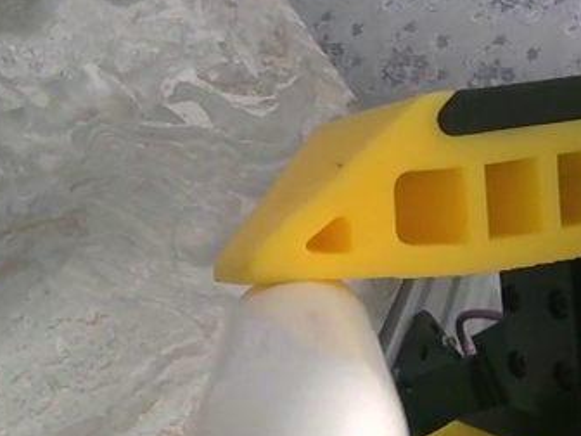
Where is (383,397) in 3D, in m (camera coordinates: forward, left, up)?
(0.067, -0.009, -0.018)

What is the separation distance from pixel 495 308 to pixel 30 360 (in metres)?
0.490

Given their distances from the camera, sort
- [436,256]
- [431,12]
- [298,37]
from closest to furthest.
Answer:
[436,256] → [298,37] → [431,12]

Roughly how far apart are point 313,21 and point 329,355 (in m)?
0.662

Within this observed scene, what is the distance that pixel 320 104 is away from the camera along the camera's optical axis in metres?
0.579

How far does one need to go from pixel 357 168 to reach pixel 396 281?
46.7 centimetres

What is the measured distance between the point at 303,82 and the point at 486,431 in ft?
1.538

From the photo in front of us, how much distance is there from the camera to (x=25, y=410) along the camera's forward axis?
10.78 inches

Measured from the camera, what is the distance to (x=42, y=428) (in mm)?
276

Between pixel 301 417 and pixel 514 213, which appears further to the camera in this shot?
pixel 514 213

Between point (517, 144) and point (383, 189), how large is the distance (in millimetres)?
20

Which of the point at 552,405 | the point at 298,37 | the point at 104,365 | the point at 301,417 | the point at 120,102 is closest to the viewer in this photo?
the point at 301,417

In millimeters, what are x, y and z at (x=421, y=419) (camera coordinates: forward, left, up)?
(431, -85, -131)

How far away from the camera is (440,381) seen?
437 millimetres

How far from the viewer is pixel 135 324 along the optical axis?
0.333 meters

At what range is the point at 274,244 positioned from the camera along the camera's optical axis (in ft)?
0.300

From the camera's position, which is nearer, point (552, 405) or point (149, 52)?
point (552, 405)

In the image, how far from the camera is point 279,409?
0.061 m

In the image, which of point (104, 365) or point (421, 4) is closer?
point (104, 365)

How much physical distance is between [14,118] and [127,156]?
63mm

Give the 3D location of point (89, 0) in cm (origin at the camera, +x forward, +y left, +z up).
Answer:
(41.6, 11.9, 12.9)

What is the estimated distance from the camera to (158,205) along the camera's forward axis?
38.2 centimetres

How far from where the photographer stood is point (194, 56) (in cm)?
47.3
